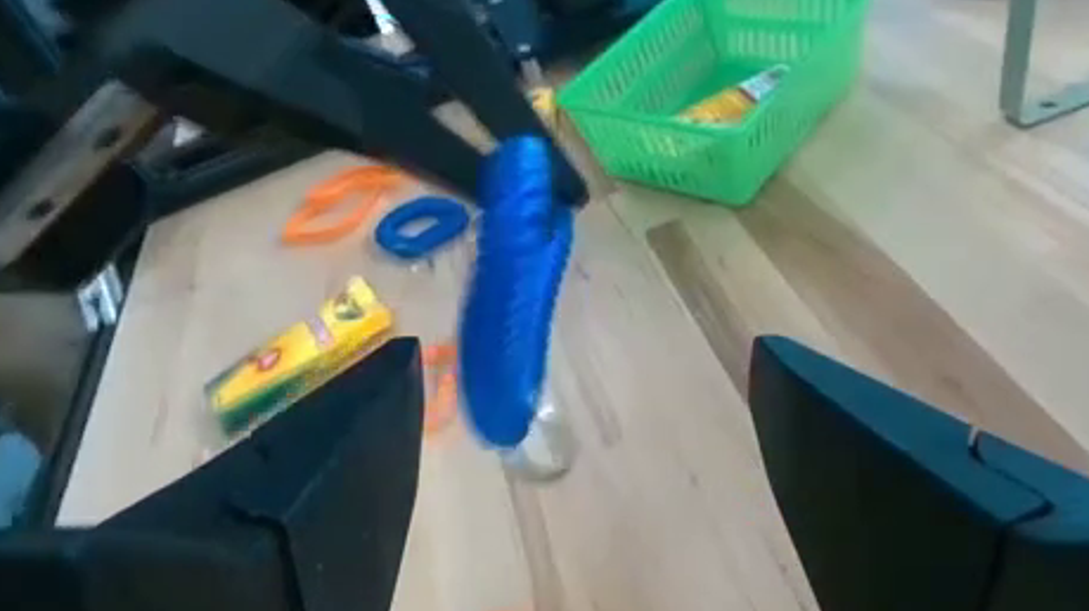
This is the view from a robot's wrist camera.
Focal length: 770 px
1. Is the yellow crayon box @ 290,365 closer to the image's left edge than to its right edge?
yes
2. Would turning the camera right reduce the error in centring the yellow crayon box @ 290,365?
no
